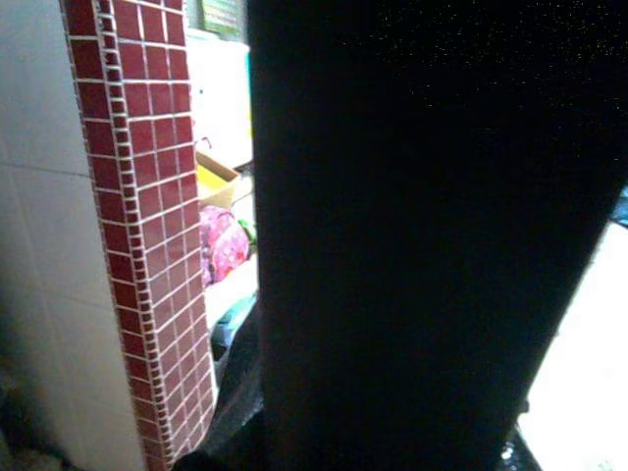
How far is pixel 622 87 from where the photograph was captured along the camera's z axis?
0.045 meters

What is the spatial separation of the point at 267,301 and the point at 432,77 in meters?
0.038

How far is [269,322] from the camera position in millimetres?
61

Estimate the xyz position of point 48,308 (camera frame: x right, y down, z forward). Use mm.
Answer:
(-470, 144, 707)

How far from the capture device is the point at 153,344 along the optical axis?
64.1 cm

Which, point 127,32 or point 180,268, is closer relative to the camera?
point 127,32

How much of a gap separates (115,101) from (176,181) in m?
0.160

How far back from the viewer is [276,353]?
6.2 centimetres

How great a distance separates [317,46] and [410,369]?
0.048 metres

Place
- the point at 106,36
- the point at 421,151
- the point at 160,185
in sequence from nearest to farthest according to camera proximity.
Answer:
the point at 421,151 < the point at 106,36 < the point at 160,185

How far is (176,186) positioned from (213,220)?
1.047 ft

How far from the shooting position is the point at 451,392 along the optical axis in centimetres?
6.3

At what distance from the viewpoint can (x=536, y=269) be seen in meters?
0.053

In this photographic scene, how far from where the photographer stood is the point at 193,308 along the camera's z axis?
73.4cm

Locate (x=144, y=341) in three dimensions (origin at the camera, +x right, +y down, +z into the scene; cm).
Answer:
(-26.7, 18.1, 63.0)

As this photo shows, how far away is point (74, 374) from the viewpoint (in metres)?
0.754

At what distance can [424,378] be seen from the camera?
0.204 feet

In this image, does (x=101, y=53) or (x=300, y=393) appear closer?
(x=300, y=393)

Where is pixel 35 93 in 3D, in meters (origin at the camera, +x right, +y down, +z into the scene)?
(-0.366, -0.177, 0.527)

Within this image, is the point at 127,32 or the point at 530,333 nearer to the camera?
the point at 530,333

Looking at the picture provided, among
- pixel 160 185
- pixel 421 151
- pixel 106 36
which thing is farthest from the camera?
pixel 160 185

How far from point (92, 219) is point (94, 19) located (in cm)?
26.6
